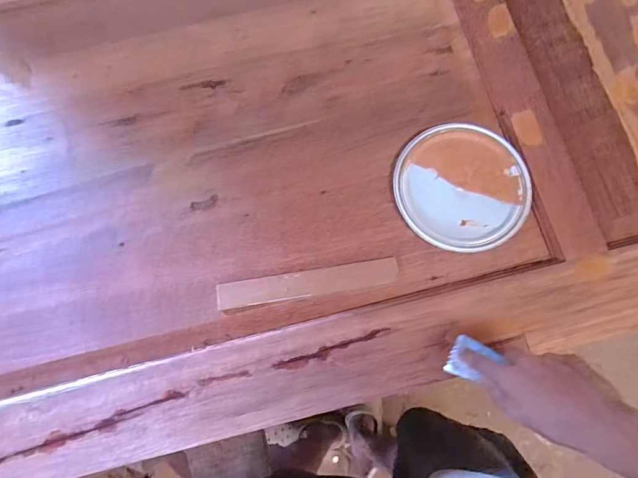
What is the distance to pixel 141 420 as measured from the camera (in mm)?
497

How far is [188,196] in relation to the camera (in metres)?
0.565

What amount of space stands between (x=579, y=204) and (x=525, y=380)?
268 mm

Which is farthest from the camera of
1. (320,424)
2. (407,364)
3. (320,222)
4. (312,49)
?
(320,424)

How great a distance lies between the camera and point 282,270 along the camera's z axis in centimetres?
53.7

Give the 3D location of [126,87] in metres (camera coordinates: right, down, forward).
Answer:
(-0.286, -0.226, 0.617)

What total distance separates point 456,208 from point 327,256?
0.185m

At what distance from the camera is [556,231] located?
53.5 cm

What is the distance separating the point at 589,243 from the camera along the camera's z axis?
1.721 feet

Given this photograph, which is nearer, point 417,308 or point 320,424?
point 417,308

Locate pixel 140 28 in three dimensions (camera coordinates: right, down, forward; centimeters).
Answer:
(-28.2, -33.1, 65.3)

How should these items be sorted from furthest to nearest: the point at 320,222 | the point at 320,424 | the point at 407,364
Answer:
the point at 320,424 → the point at 320,222 → the point at 407,364

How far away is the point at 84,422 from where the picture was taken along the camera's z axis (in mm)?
501

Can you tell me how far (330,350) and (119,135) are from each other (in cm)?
42.4

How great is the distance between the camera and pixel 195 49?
0.632 meters

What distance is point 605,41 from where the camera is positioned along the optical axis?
0.605 m

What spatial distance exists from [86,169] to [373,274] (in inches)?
16.87

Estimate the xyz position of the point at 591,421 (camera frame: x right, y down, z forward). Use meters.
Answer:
(0.238, 0.160, 0.357)

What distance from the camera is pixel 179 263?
0.546m

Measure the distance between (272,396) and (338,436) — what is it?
0.837 metres

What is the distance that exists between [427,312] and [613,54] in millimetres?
478

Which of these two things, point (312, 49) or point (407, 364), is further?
point (312, 49)

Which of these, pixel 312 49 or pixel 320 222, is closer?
pixel 320 222
